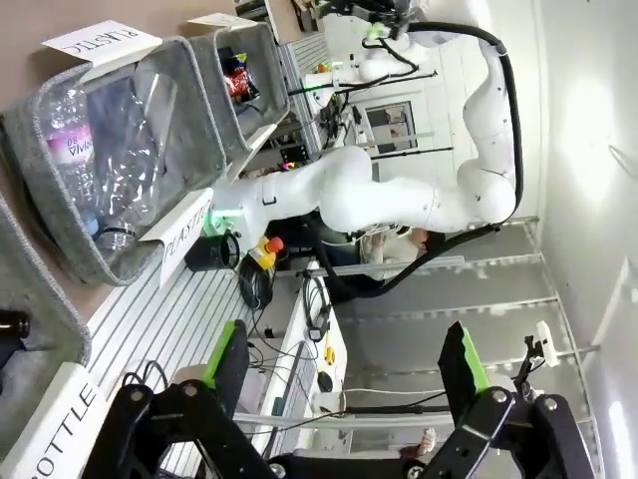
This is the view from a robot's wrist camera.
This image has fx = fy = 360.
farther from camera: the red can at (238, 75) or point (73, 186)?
red can at (238, 75)
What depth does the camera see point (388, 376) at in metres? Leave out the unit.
2.80
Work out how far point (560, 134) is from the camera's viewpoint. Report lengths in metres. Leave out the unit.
2.61
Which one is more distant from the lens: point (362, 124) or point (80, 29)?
point (362, 124)
